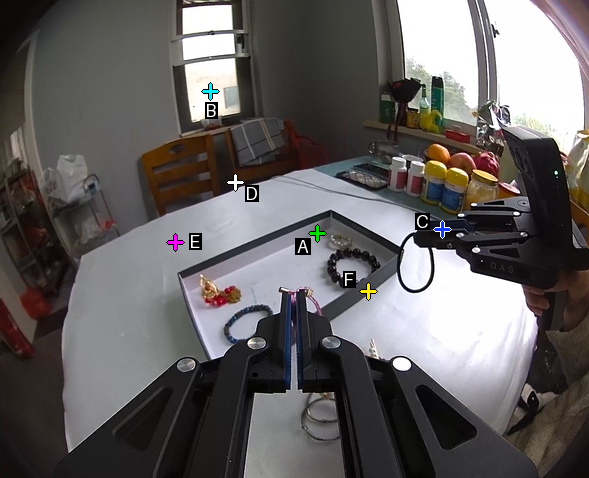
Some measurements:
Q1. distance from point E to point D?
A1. 35.2 inches or so.

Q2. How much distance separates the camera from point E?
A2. Somewhere near 17.3 inches.

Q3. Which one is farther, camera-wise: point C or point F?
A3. Point F is further.

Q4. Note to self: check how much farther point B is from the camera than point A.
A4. Around 26.5 inches, I think.

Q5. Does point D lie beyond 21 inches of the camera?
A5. yes

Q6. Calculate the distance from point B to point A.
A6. Roughly 49.9 inches in a straight line.

